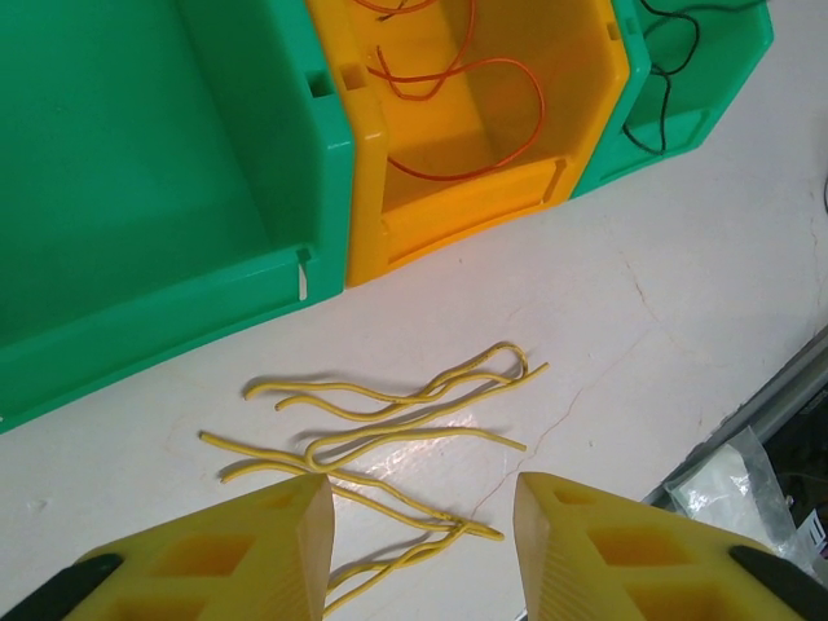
Input: left shift needed to align gripper with the green bin near [705, 110]?
1) No
2) Yes
Output: 1
Input: Give the distance from the end effector fingertips to the yellow bin near [427, 215].
1) 7 centimetres
2) 4 centimetres
3) 11 centimetres
4) 3 centimetres
Output: 3
Input: vertical offset, wrist-cam image, gripper line to the green bin near [705, 110]
1) up: 5 centimetres
2) down: 5 centimetres
Output: 1
Input: By how much should the gripper move forward to bring its tips level with the green bin near [705, 110]?
1) 217 centimetres
2) 48 centimetres
3) 22 centimetres
4) 102 centimetres
Output: 3
